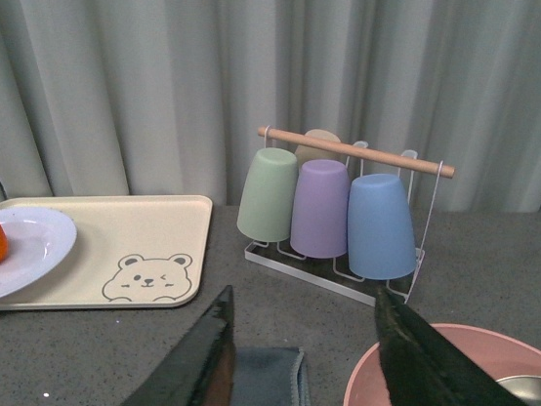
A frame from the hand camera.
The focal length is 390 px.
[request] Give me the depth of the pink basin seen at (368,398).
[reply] Approximately 311 millimeters.
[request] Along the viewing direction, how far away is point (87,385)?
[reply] Approximately 390 millimeters.
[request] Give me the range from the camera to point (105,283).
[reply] Approximately 526 millimeters.
